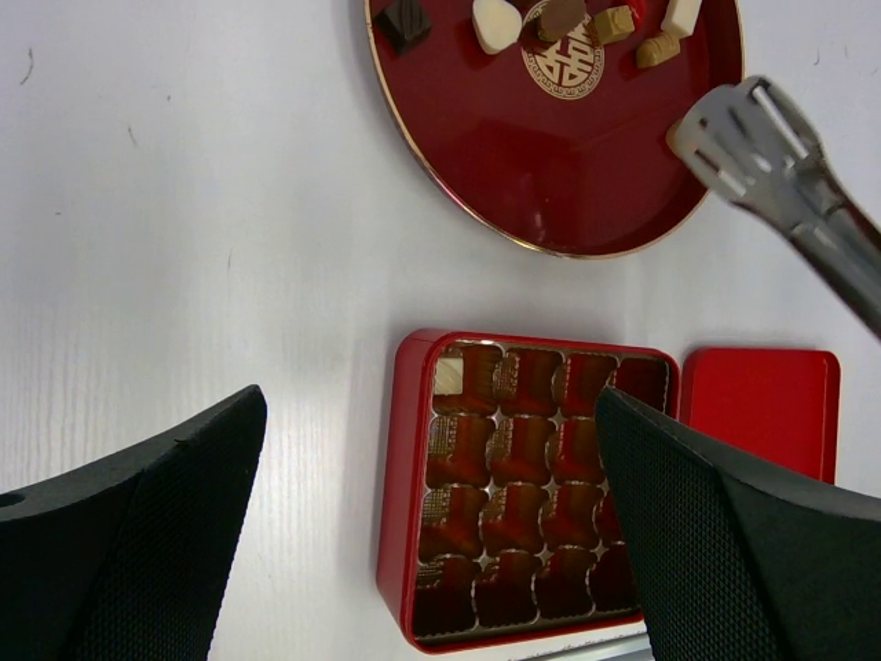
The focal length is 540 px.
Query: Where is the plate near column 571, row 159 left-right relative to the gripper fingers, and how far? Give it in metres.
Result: 0.098 to the right
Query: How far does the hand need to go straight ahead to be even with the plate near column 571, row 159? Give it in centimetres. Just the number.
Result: 25.9
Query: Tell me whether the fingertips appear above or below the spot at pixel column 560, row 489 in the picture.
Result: above
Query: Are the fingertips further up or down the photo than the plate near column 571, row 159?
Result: down
